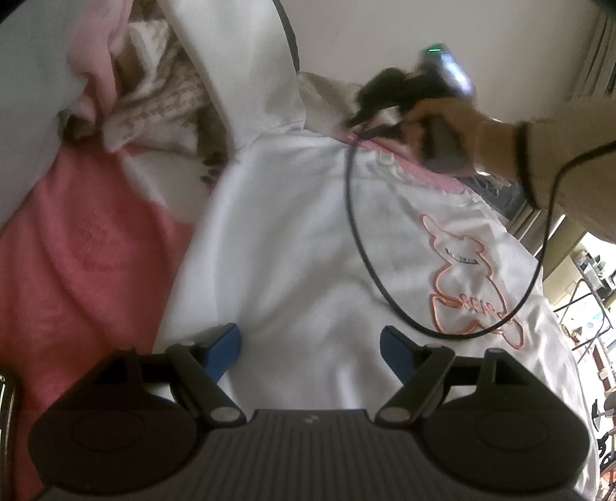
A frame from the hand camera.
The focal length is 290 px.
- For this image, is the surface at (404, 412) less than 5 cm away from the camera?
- Nope.
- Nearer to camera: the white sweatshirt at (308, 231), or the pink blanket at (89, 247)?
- The pink blanket.
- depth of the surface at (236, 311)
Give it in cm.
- 15.5 cm.
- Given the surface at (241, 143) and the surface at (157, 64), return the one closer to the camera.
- The surface at (157, 64).
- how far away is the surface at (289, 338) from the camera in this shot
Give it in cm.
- 15.6 cm.
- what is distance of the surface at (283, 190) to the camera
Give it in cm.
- 25.5 cm.
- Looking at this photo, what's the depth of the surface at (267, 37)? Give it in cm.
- 25.3 cm.
